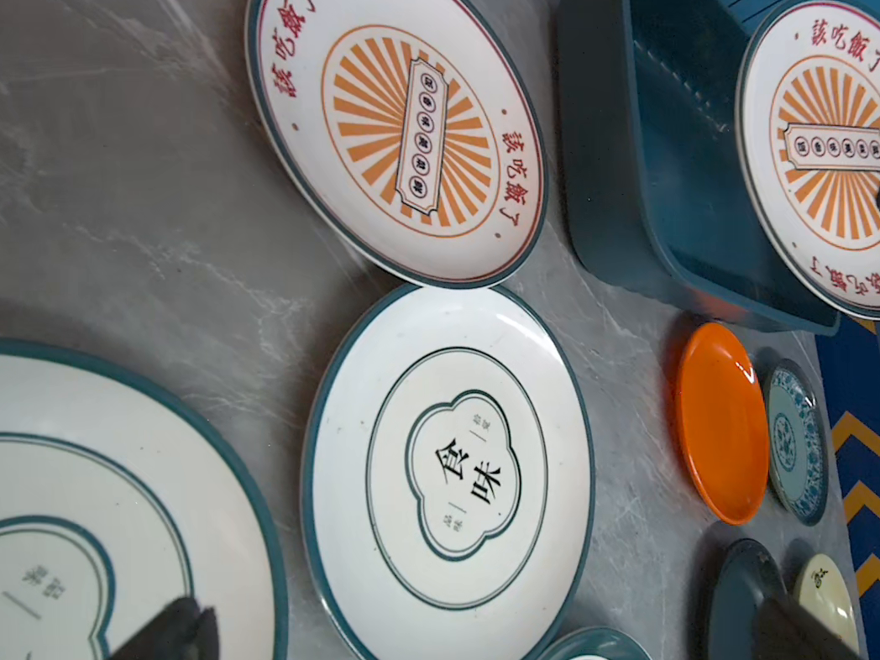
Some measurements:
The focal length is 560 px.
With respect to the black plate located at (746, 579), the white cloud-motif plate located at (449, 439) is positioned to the left in the frame.
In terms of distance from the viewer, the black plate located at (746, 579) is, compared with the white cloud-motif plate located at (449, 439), farther.
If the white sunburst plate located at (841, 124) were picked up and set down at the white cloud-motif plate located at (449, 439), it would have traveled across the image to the left.
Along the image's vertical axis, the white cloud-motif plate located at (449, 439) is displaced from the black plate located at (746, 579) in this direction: up.
